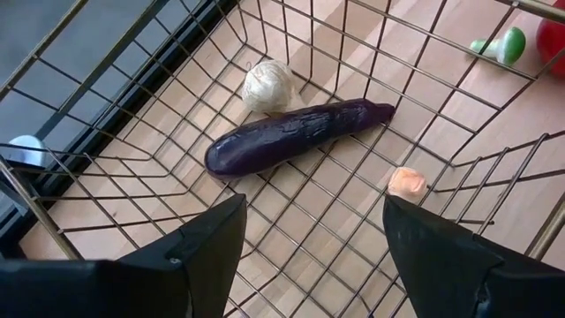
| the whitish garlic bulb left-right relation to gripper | left |
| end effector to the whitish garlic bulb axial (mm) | 148 |
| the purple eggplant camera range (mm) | 226 |
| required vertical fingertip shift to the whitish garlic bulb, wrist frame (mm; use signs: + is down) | -34 |
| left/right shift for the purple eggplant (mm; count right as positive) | -2 |
